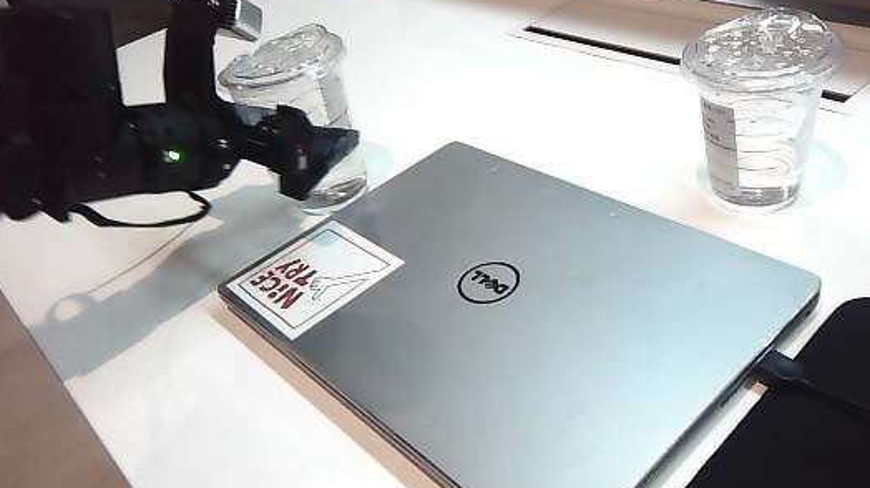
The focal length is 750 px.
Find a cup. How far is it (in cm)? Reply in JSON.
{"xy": [761, 65], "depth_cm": 45.6}
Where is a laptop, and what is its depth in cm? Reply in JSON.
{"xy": [532, 331], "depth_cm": 43.6}
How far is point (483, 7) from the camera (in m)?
0.920
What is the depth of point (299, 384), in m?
0.460
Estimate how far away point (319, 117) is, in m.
0.565
